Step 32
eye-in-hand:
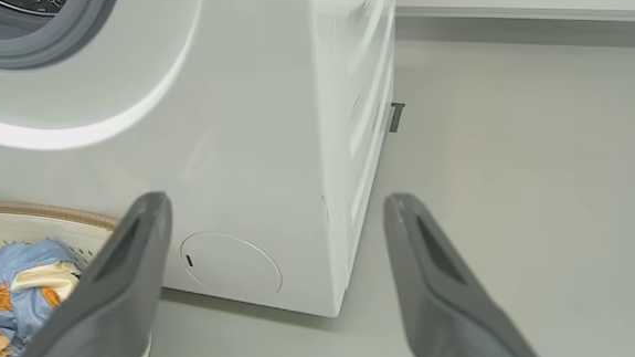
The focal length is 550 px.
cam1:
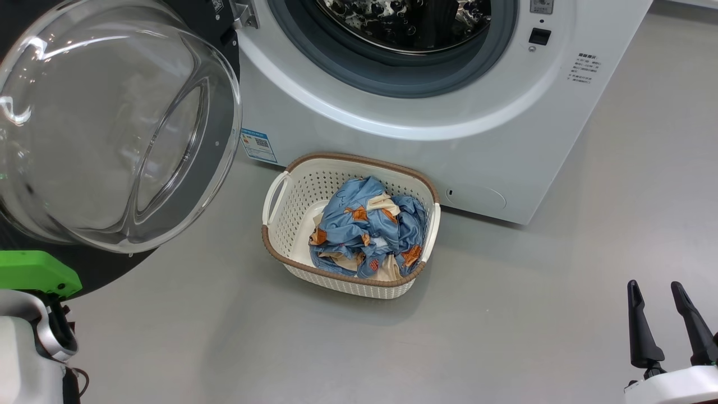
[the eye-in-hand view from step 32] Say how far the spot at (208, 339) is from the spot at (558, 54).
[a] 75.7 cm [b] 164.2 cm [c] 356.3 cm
a
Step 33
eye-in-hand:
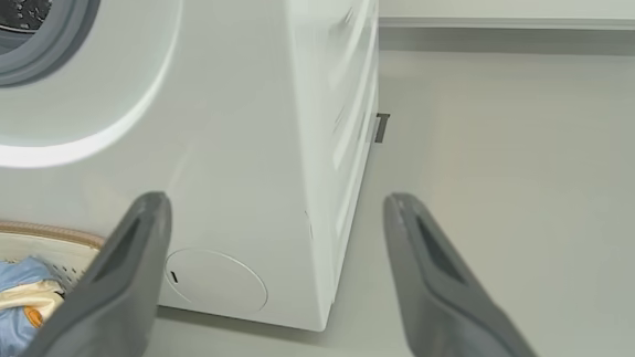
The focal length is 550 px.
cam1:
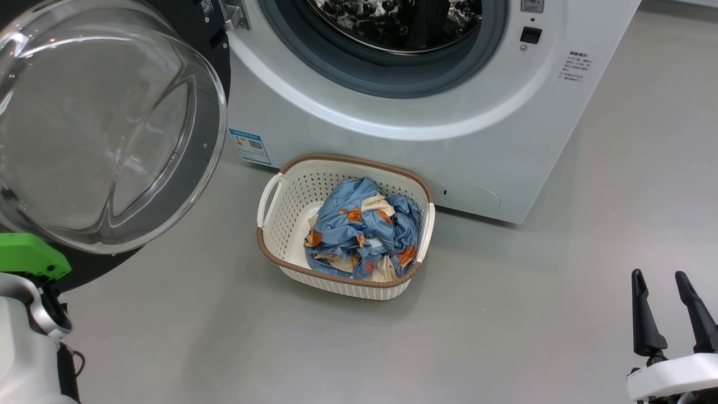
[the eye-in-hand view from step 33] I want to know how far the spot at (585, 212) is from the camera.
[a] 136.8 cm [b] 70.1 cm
b
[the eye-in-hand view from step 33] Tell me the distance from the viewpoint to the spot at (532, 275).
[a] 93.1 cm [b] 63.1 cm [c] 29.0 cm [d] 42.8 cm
b
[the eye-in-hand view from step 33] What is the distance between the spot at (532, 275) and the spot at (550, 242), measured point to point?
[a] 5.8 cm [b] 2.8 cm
a
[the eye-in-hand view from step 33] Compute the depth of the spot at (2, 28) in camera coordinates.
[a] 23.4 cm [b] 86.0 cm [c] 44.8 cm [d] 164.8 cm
c
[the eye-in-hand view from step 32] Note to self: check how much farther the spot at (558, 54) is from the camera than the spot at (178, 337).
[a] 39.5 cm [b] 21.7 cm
a
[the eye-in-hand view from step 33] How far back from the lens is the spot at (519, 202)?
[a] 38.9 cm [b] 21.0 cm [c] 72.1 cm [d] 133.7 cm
c
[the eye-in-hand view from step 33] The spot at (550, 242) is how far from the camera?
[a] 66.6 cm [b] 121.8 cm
a
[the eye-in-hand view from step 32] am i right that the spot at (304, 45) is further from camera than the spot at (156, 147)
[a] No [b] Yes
a
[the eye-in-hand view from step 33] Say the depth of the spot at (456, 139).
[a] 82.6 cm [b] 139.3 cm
a
